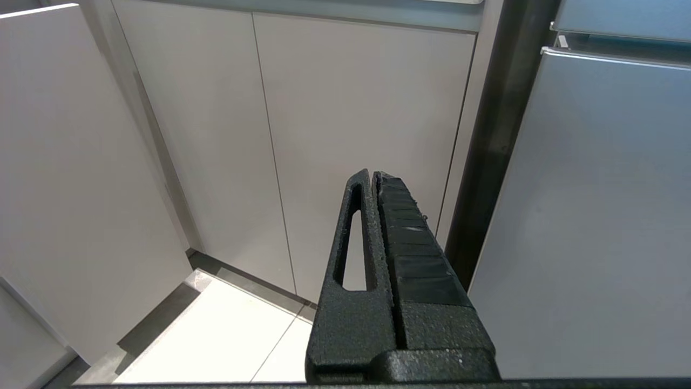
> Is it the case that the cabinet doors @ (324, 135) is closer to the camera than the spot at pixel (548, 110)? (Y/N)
N.
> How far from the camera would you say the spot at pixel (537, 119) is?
32.2 cm.
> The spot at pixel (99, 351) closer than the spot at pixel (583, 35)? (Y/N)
N.
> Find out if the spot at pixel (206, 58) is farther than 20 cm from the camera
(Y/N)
Y.
